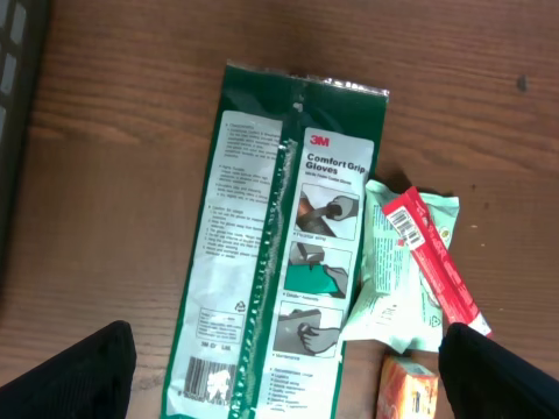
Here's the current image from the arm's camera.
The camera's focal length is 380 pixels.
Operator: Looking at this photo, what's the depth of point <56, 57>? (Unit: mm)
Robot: 311 millimeters
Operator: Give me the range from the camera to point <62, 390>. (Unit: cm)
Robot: 7.2 centimeters
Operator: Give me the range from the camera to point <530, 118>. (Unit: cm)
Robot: 34.1 centimeters
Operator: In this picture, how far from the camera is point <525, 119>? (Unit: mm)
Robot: 340 millimeters
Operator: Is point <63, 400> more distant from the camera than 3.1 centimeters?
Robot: Yes
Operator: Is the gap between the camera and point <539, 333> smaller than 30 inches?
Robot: Yes
